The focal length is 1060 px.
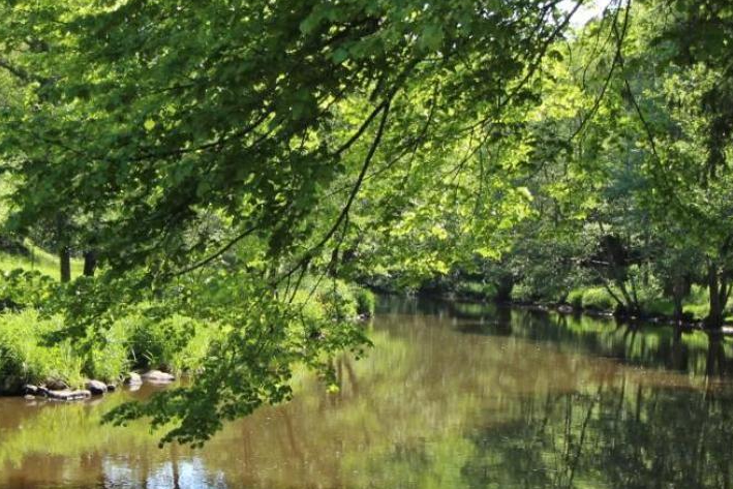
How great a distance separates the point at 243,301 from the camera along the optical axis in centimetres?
681

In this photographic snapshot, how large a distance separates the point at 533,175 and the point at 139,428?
9.92 meters

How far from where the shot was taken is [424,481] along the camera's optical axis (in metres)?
14.1

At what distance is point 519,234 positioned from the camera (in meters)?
11.9

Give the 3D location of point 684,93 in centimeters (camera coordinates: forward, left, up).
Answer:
(1359, -384, 185)

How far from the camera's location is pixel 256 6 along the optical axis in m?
5.55

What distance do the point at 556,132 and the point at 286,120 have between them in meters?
3.96

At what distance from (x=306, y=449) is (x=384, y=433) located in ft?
7.07

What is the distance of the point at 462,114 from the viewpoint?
23.9ft

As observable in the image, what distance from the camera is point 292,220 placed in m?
5.83

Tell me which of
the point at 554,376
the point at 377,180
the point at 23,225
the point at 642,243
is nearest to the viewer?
the point at 23,225

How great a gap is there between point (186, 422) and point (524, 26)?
3.01 metres

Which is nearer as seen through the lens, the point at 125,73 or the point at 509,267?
the point at 125,73

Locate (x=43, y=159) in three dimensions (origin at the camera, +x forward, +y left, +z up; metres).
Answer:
(5.58, 1.75, 0.46)

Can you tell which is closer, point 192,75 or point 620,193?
point 192,75

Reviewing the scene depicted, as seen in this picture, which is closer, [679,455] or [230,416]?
[230,416]

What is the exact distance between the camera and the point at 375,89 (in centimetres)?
622

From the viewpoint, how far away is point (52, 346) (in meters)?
6.06

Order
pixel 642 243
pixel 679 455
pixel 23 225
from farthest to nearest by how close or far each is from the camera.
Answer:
pixel 642 243 > pixel 679 455 > pixel 23 225

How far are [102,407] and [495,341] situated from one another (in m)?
18.3

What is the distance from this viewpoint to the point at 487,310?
51274 mm

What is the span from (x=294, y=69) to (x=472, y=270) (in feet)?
17.8

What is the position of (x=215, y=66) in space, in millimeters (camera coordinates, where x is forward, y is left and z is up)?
(5376, 777, 915)
